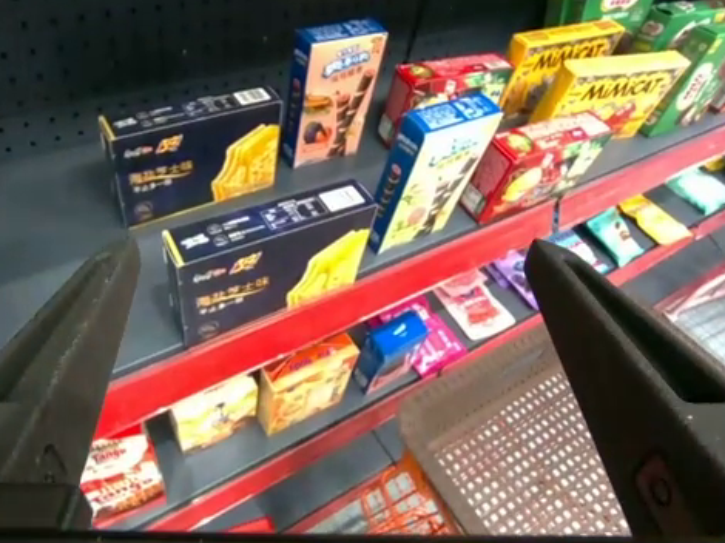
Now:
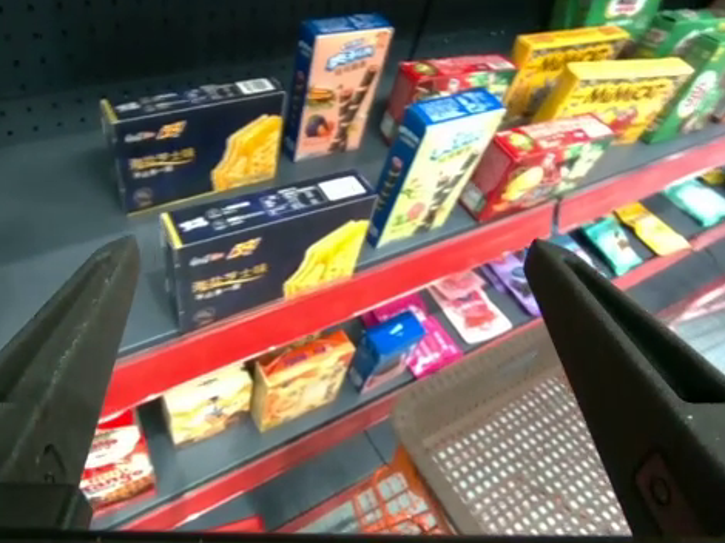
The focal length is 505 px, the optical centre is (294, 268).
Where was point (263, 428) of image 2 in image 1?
[269, 432]
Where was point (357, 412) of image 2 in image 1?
[363, 412]
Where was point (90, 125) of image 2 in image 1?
[88, 138]
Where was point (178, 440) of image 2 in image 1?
[186, 447]
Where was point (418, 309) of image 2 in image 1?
[421, 307]
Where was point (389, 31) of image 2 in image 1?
[384, 36]
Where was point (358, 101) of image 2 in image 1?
[356, 105]
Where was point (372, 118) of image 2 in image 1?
[370, 121]
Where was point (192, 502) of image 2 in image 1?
[202, 506]
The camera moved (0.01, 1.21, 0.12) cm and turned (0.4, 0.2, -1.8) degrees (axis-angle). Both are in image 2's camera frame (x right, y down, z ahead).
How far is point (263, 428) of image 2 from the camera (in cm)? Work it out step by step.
Same point in image 1: (269, 432)
Lens distortion: small
Corrected for the turn = (269, 432) rotated by (-0.4, -0.2, 1.8) degrees = (262, 435)
Disparity in y = 435 − 428 = 7 px, too small to triangulate
Depth ≈ 84.2 cm
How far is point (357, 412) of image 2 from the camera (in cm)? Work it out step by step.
Same point in image 1: (363, 412)
Lens distortion: small
Corrected for the turn = (363, 412) rotated by (-0.4, -0.2, 1.8) degrees = (357, 418)
Disparity in y = 418 − 412 = 6 px, too small to triangulate
Depth ≈ 89.5 cm
